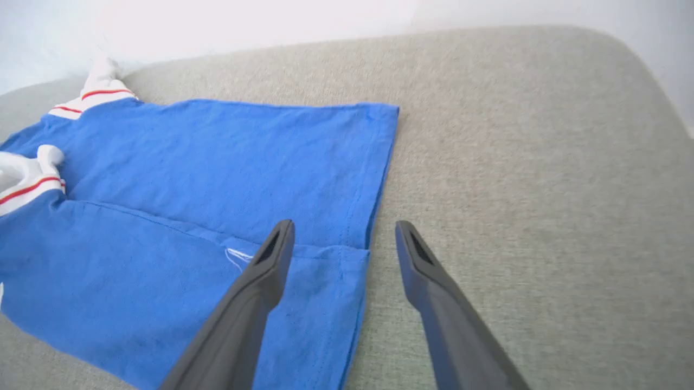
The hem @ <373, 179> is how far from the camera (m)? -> 0.198
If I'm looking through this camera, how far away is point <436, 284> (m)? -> 0.076
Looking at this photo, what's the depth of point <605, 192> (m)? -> 0.173
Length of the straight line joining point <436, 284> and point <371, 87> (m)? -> 0.222
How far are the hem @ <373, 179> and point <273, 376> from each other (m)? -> 0.139
